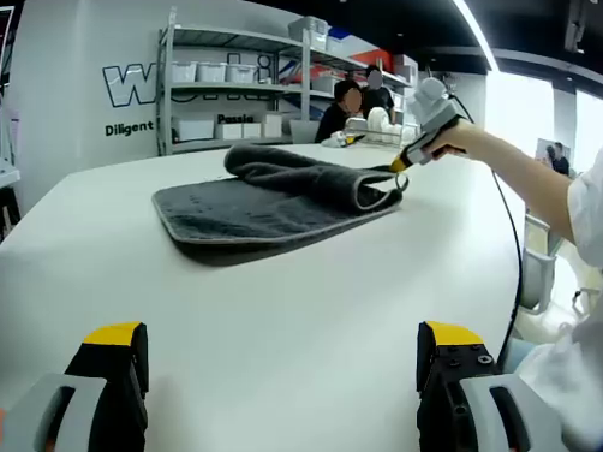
Prompt: Give me the depth of the surface at (210,96).
(A) 2.48 metres
(B) 3.73 metres
Response: (A) 2.48 metres

Prompt: How far do you reckon the surface at (285,73) is from the surface at (370,118)?
(A) 2.17 metres
(B) 3.94 metres
Response: (A) 2.17 metres

Prompt: Which of these is closer to the viewer: the surface at (272,138) or the surface at (257,313)?
(A) the surface at (257,313)
(B) the surface at (272,138)
Response: (A) the surface at (257,313)

Prompt: Can you tell how far the surface at (370,118) is from the camera?
(A) 1.42 metres
(B) 2.42 metres
(C) 0.84 metres
Response: (A) 1.42 metres

Prompt: Based on this photo, what's the distance between the surface at (384,368) and the surface at (91,233)?
(A) 0.99 metres
(B) 0.38 metres
(C) 0.61 metres
Response: (B) 0.38 metres

Prompt: What's the depth of the surface at (384,368) in this frame?
(A) 0.13 metres
(B) 0.07 metres
Response: (A) 0.13 metres

